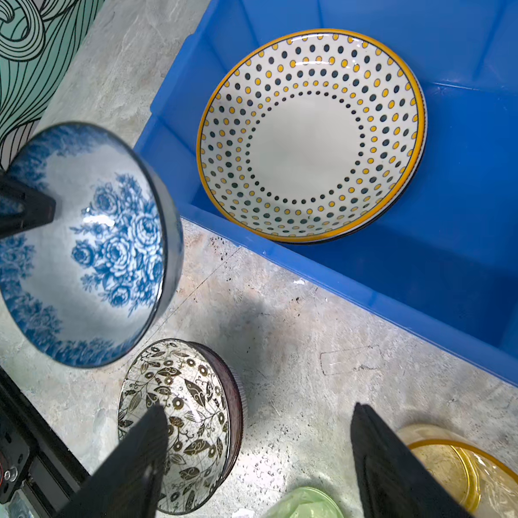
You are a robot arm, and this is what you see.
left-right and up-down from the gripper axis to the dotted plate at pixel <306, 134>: right 2.1 inches / up 2.2 inches
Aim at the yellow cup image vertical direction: down
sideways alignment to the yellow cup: right 6.4 inches
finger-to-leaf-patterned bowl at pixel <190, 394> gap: 8.4 inches
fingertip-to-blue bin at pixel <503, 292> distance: 9.5 inches
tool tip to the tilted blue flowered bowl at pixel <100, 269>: 6.0 inches
